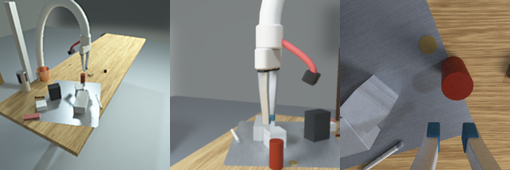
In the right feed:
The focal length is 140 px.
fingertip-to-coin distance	11.4 centimetres
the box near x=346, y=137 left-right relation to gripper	left
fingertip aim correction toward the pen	left: 11.2 centimetres / down: 14.7 centimetres
